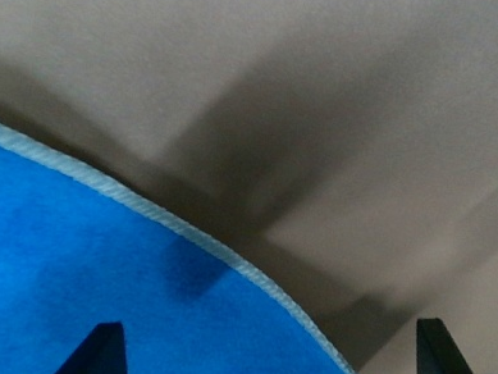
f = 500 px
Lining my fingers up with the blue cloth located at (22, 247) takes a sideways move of 8 cm to the left.
